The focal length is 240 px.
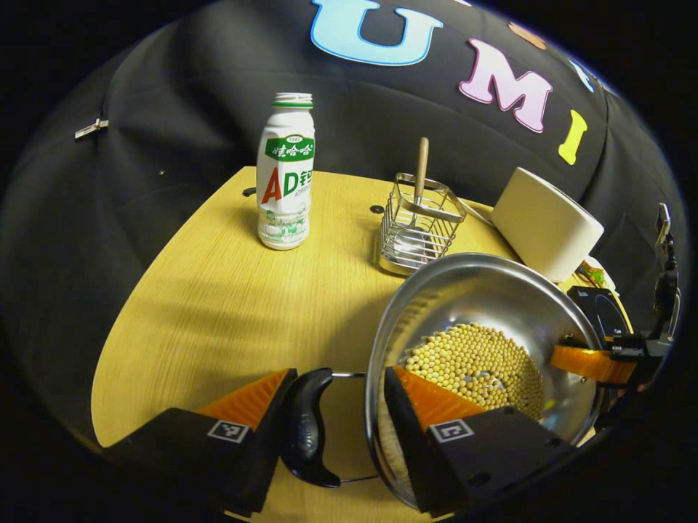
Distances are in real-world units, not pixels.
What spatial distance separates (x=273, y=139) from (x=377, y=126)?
0.41 metres

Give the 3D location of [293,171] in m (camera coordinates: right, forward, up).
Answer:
(-0.051, 0.201, 0.096)

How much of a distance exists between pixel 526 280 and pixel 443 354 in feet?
0.43

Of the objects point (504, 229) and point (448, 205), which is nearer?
point (448, 205)

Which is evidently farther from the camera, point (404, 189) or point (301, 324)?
point (404, 189)

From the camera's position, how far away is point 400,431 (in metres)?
0.08

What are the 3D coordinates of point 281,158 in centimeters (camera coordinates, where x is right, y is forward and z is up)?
(-6.0, 18.7, 10.5)

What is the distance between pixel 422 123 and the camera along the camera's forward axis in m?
0.47

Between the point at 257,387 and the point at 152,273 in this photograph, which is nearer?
the point at 257,387

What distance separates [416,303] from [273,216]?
0.555ft

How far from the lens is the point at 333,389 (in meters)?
0.16

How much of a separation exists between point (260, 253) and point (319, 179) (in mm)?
269

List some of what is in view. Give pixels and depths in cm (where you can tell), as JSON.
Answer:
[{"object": "wooden table", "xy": [217, 305], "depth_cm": 19.2}, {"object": "white bottle", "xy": [285, 181], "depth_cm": 20.5}, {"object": "steel pot", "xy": [479, 305], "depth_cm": 22.0}, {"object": "wire basket", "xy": [417, 232]}]

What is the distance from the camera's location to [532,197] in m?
0.32

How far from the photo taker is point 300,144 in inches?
7.28

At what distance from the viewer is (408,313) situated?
0.18 meters

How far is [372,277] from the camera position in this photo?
0.872 ft

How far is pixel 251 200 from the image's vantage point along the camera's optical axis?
0.34m
